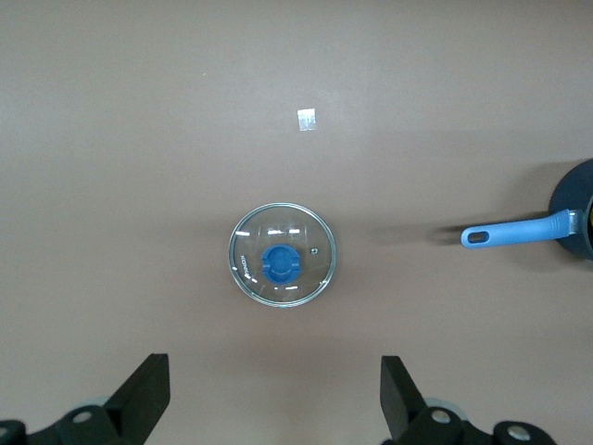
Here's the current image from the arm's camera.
the lid depth value: 21.0 inches
